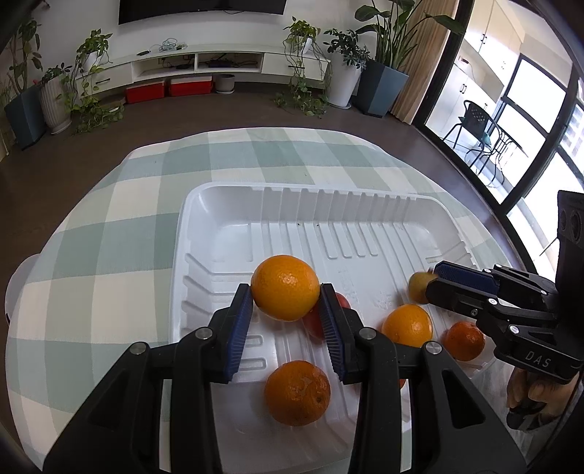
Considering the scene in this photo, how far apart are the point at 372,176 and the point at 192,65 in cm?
195.6

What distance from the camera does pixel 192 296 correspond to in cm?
12.5

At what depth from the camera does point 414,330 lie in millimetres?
123

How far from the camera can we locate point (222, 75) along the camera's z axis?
150.6cm

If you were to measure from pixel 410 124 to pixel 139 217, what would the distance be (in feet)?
9.23

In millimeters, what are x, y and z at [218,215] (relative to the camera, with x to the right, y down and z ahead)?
(-54, -17, 179)

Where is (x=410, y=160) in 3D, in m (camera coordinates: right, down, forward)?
(0.998, -0.603, 1.541)

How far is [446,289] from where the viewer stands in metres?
0.14

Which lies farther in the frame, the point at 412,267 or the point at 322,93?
the point at 322,93

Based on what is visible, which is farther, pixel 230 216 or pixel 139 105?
pixel 139 105

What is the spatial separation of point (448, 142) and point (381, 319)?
3.01 meters

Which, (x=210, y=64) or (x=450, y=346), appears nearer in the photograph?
(x=450, y=346)

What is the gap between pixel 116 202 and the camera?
0.583ft

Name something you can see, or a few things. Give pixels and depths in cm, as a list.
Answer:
- checked tabletop [109, 226]: 16.1 cm

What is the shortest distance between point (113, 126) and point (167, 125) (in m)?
0.50

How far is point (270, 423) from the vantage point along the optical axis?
103mm

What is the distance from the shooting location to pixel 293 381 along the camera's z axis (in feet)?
0.32

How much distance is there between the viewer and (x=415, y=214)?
0.761 ft
